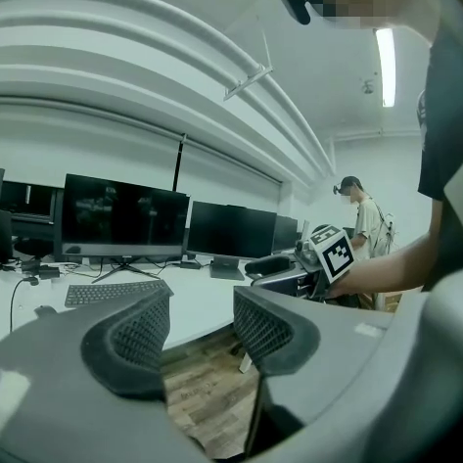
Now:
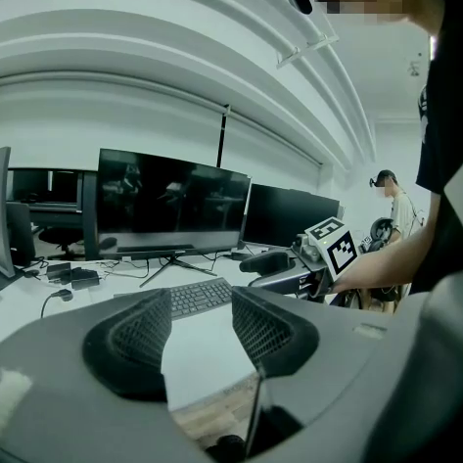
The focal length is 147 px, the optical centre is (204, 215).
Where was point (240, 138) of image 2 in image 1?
[197, 162]
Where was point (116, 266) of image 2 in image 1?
[77, 268]
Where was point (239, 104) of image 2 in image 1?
[194, 133]
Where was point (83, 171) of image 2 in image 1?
[57, 188]
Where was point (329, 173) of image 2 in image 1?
[288, 190]
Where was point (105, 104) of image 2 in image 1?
[79, 132]
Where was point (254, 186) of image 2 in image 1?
[196, 203]
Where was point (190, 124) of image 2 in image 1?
[150, 151]
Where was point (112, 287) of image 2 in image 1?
[69, 281]
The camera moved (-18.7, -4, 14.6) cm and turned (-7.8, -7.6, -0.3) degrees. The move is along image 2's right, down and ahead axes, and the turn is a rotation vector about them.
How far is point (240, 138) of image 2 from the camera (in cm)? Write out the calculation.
Match in image 1: (197, 162)
Lens distortion: too large to triangulate
Estimated depth ≈ 110.8 cm
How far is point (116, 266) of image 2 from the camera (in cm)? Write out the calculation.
Match in image 1: (77, 268)
Lens distortion: too large to triangulate
Estimated depth ≈ 57.4 cm
